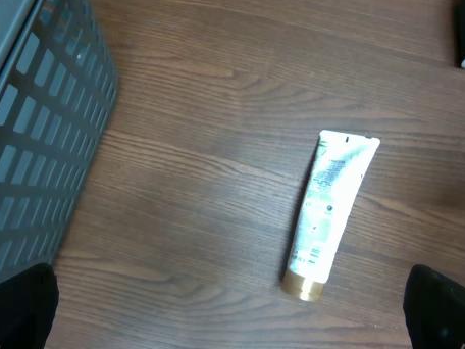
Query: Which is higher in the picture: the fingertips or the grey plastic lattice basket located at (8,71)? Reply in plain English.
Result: In the picture, the grey plastic lattice basket located at (8,71) appears higher than the fingertips.
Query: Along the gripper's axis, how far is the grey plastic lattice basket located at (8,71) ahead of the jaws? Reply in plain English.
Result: Still 123 millimeters.
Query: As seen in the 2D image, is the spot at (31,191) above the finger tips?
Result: Yes.
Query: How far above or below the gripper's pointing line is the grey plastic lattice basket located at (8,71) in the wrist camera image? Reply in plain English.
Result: Shift 38 millimeters up to line up.
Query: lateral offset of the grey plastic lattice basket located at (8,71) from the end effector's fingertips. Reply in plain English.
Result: Looks like 126 millimeters to the left.
